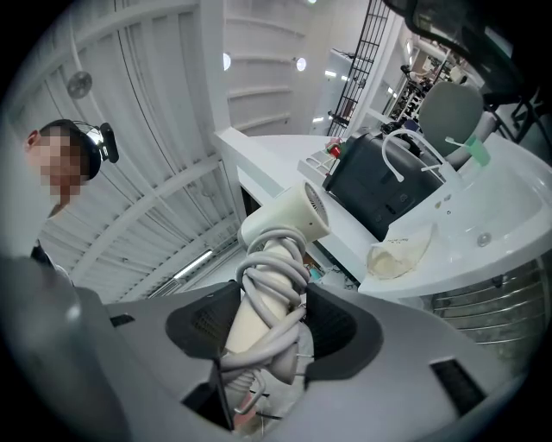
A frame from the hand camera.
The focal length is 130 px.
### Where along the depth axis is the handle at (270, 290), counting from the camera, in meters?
approximately 0.089 m

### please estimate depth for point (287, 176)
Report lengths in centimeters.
approximately 102.7 cm

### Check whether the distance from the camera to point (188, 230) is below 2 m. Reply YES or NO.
NO

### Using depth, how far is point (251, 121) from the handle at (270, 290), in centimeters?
approximately 525.4 cm

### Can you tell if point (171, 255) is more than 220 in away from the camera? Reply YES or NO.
NO

